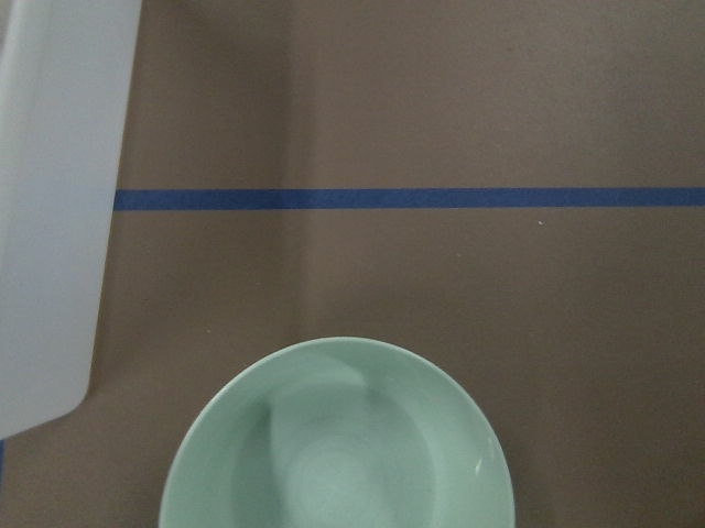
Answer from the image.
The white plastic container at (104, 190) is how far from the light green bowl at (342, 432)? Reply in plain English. Around 0.146 m.
